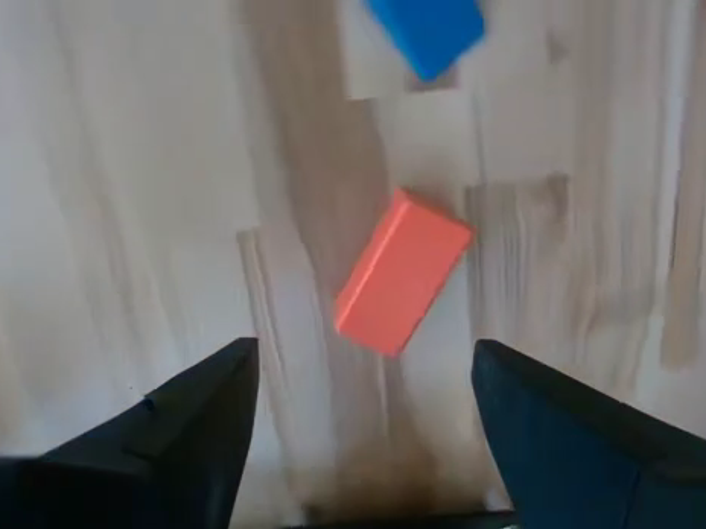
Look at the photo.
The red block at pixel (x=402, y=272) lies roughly 0.089 meters from the fingertips.
